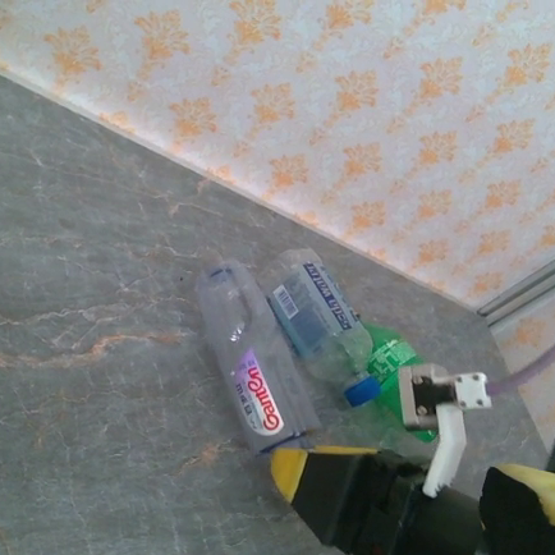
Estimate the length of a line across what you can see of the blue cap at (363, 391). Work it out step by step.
Physical span ≈ 3.3 cm
Edge pixels: (348, 400), (379, 382)
Span in the image = √((379 - 348)² + (400 - 382)²) = 36 px
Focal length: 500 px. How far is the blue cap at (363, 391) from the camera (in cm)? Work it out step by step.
Distance = focal length × physical span / span in the image = 500 × 3.3 / 36 = 45.8 cm
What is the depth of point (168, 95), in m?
0.557
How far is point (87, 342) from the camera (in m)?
0.368
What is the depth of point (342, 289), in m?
0.622
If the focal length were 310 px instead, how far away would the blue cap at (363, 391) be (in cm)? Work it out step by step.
Distance = focal length × physical span / span in the image = 310 × 3.3 / 36 = 28.4 cm
